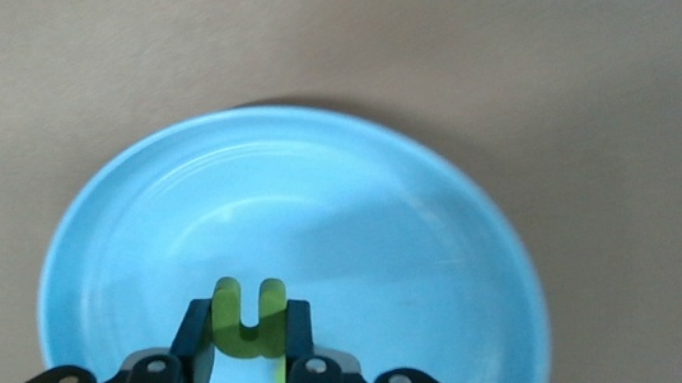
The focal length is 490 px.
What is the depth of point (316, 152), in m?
0.189
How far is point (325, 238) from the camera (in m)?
0.203
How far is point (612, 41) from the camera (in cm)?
17.7
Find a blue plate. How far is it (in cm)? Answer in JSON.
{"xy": [327, 202], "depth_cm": 19.9}
